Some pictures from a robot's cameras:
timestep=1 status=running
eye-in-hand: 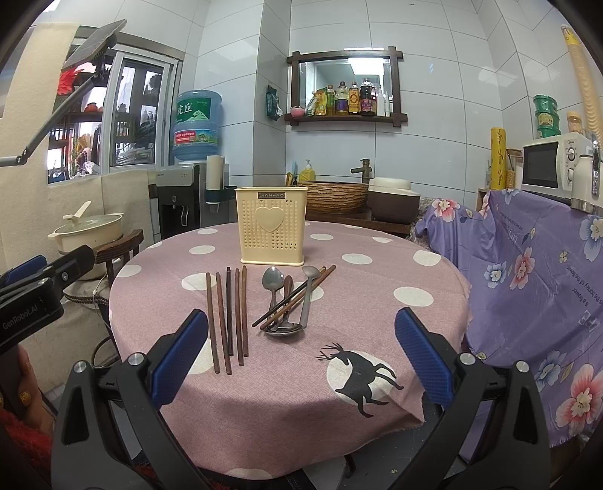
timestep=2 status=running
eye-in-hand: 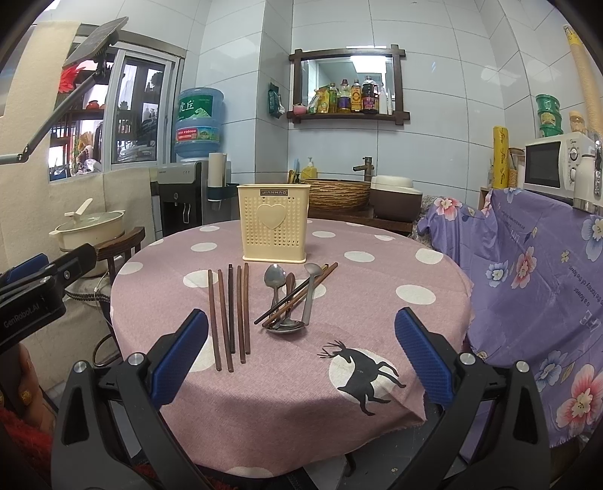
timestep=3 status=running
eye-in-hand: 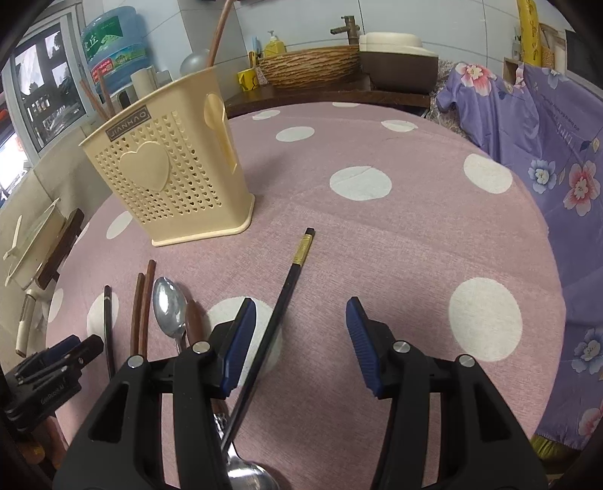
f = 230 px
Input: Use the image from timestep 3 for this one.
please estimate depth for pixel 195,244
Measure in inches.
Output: About 9.0 inches from the camera.
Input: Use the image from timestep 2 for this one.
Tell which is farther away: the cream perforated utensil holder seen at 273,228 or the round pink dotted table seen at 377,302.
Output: Looks like the cream perforated utensil holder.
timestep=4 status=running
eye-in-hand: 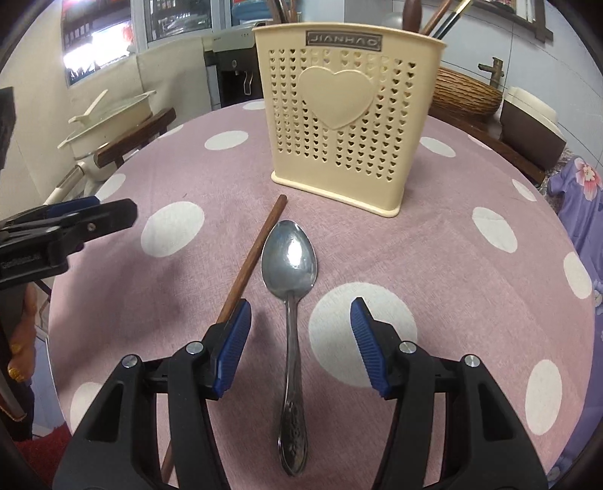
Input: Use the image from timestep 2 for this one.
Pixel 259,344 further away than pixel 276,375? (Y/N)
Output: Y.
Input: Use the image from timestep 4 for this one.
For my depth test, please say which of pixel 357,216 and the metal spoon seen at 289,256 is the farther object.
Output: pixel 357,216
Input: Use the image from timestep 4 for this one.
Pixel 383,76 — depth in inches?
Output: The camera is 4.5 inches from pixel 383,76.
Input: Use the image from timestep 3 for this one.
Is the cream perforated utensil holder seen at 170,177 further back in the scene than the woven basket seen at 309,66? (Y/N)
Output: N.
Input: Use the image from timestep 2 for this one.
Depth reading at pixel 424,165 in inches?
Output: Close to 47.0 inches.
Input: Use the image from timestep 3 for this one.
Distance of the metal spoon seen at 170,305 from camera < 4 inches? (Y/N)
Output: N.
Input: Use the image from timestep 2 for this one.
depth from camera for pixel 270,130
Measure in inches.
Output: About 48.9 inches.
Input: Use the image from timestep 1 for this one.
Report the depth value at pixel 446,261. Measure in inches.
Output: I'd estimate 18.8 inches.
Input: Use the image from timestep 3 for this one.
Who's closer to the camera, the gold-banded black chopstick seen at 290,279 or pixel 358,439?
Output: Going with pixel 358,439.
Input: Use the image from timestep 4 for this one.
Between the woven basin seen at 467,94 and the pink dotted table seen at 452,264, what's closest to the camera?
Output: The closer one is the pink dotted table.
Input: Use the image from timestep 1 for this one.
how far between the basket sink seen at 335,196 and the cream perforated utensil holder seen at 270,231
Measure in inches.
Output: Just about 25.4 inches.
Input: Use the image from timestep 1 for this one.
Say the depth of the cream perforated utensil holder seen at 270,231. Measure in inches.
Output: It's 17.9 inches away.
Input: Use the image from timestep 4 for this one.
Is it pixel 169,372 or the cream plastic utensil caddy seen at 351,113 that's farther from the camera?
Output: That's the cream plastic utensil caddy seen at 351,113.
